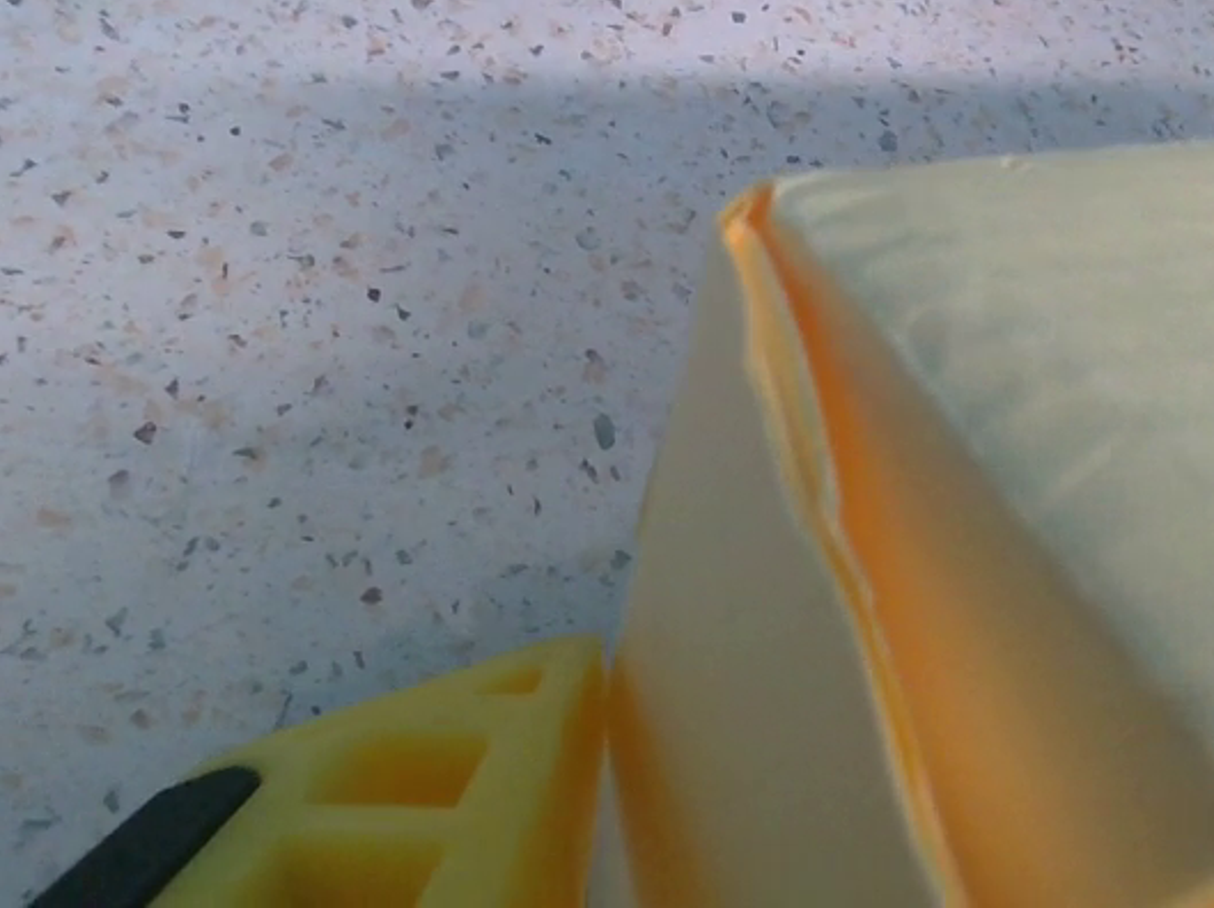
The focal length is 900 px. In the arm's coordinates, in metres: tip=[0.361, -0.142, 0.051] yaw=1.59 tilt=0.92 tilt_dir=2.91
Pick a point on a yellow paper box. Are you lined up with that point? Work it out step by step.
Yellow paper box: at (1026, 597)
Going straight down, the gripper lands at: (617, 699)
Error right in the picture ≈ 0.012 m
Error up in the picture ≈ 0.004 m
Picture right, in the arm's axes = (cos(yaw), sin(yaw)) = (cos(1.59), sin(1.59)) = (-0.019, 1.000)
Picture up, in the arm's axes = (-sin(yaw), cos(yaw)) = (-1.000, -0.019)
Move = error right × picture right + error up × picture up = 0.012 × (-0.019, 1.000) + 0.004 × (-1.000, -0.019) = (-0.004, 0.012) m
Target = tip + move = (0.361, -0.142) + (-0.004, 0.012) = (0.357, -0.130) m
Distance to move = √((-0.004)² + 0.012²) = 0.013 m
Lined up (within 0.02 m)? 0.013 < 0.02, so yes
